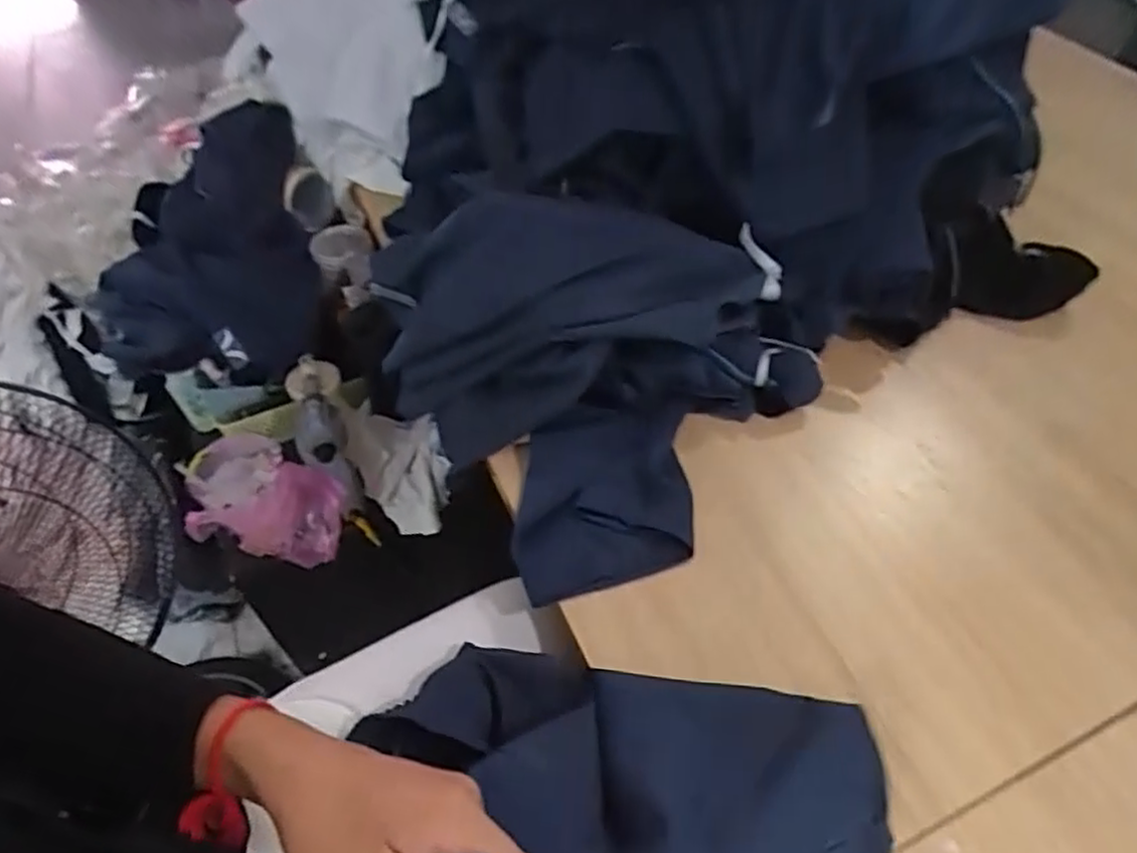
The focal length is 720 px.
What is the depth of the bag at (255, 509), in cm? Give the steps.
Opposite edges: (185, 477), (344, 517)
Real size ≈ 22.4 cm
Apparent size = √((344 - 185)² + (517 - 477)²) = 164 px
Depth = focal length · real size / apparent size = 720 · 22.4 / 164 = 98.3 cm
